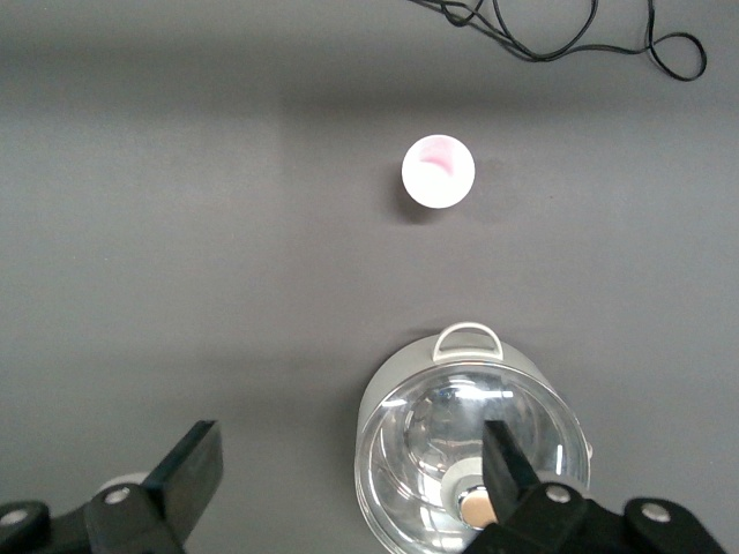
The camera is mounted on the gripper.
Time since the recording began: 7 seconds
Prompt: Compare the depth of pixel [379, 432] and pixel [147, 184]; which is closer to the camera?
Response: pixel [379, 432]

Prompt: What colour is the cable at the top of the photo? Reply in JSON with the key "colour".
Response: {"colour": "black"}

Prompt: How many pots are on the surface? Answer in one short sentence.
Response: There is one pot on the surface.

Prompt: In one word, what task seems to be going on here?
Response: Grasping

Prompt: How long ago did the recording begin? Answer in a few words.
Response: 7 seconds ago

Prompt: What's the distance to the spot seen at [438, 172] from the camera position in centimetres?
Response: 53.9

